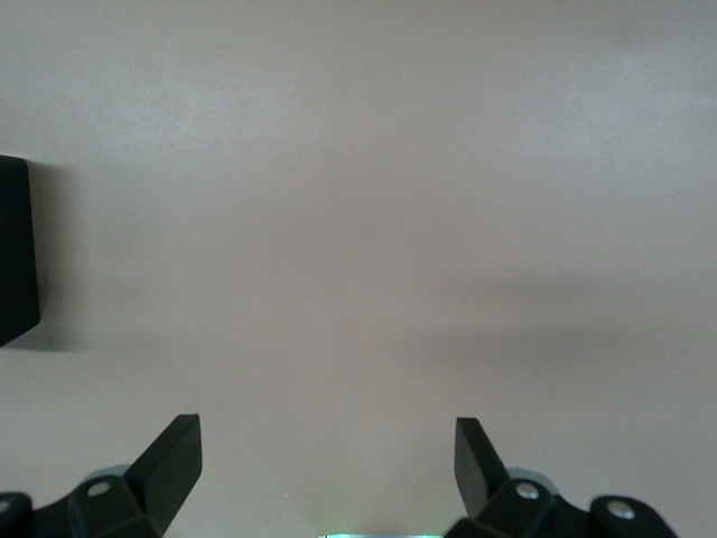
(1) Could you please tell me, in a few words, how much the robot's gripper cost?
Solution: Can't tell from the photo.
(2) Depth estimate for the box located at (12, 253), please. Give it in mm. Roughly is fine. Spell it out.
Solution: five hundred nine millimetres
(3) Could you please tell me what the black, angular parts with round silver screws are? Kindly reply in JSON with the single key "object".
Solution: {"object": "gripper fingers"}
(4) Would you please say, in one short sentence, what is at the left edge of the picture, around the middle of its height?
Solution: It is a dark, box-like object, only partly in view, though I can't tell exactly what it is.
